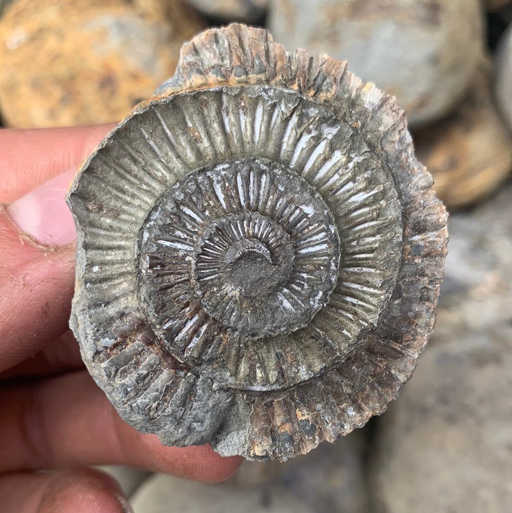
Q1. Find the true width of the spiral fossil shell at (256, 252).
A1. Roughly 0.063 meters.

